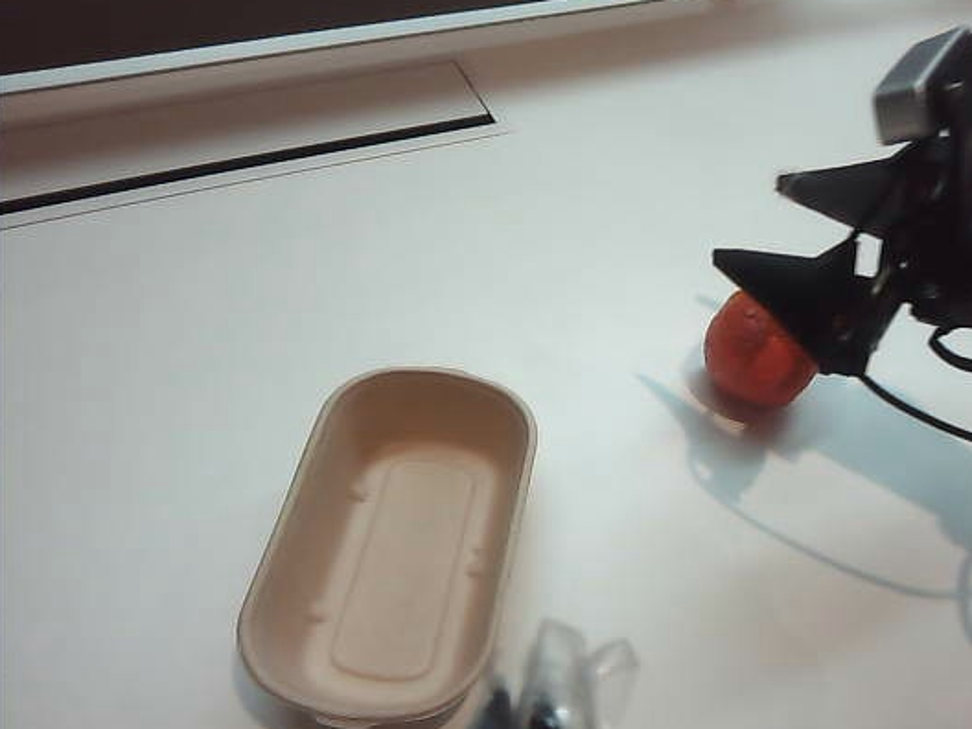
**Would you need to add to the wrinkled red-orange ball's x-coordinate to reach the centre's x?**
no

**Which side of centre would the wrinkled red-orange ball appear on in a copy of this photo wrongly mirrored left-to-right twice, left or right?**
right

